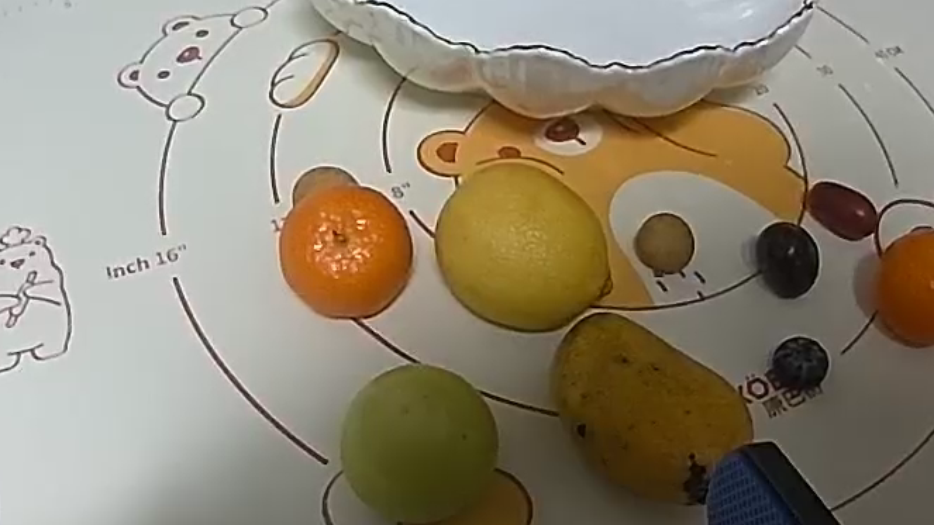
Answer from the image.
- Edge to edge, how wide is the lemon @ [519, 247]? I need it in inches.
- 2.4 in
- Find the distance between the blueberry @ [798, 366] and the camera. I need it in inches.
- 10.8 in
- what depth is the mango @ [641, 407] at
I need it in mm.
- 246 mm
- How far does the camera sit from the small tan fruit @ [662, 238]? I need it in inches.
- 12.4 in
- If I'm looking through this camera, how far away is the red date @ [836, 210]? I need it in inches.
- 12.9 in
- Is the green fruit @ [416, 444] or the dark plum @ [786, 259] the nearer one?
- the green fruit
